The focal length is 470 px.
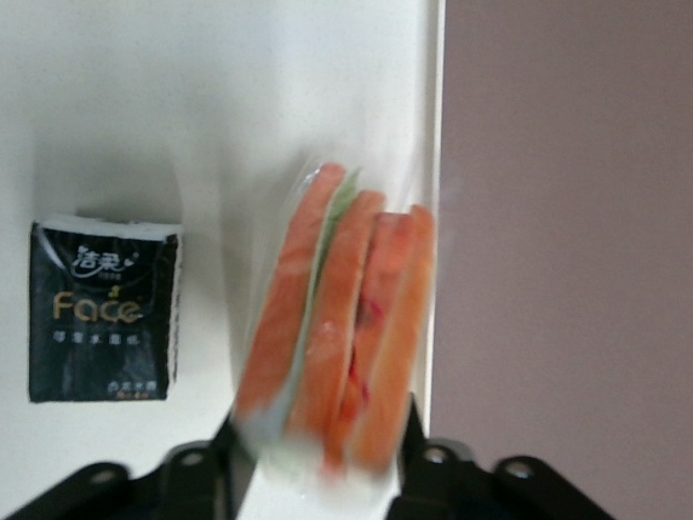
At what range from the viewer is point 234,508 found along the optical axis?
0.12 meters

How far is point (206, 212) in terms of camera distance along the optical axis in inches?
8.47

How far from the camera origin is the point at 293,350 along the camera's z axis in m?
0.12

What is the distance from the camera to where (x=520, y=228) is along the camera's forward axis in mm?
247

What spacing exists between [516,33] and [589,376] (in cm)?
19.6

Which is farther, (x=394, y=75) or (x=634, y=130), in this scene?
(x=634, y=130)

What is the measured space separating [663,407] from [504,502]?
25.4cm

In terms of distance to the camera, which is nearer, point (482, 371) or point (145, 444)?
point (145, 444)

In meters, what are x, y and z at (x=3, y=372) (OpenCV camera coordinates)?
(-0.153, 0.050, 0.211)

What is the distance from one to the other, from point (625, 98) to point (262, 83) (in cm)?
19.4

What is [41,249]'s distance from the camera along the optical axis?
0.18 metres

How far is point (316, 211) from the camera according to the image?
153 mm

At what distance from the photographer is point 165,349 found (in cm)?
19.7

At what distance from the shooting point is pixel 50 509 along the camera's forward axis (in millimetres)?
93

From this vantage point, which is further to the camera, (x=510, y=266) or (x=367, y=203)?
(x=510, y=266)

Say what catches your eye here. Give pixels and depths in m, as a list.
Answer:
- small black packet (102,312): 0.188 m
- tray (148,80): 0.202 m
- sandwich (336,324): 0.128 m

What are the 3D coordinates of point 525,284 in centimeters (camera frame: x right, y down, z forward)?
(9.8, 1.3, 25.3)

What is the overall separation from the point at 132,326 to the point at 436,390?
6.14 inches
